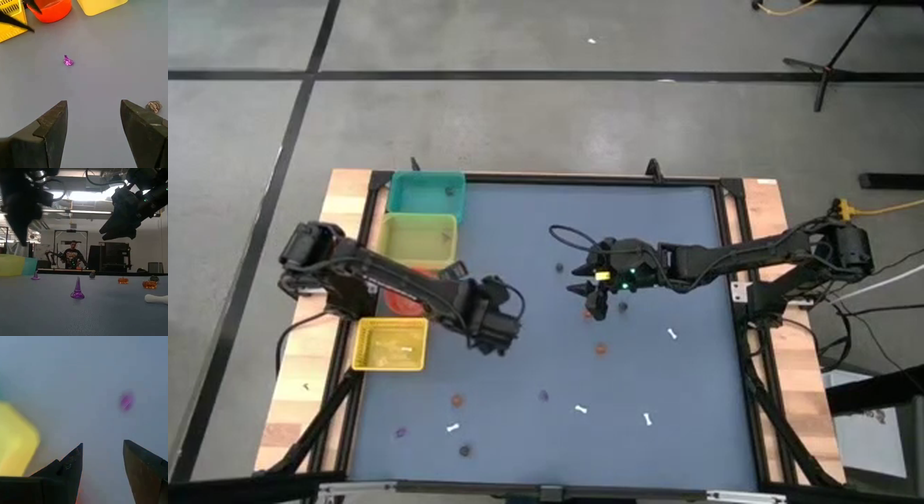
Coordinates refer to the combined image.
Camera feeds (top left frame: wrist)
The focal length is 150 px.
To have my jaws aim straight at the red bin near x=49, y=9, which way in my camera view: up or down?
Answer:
up
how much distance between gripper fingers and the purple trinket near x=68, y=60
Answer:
~0.204 meters
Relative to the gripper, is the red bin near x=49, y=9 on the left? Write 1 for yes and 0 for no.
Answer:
1
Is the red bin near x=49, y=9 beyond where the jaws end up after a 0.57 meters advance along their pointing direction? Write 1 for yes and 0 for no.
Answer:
0
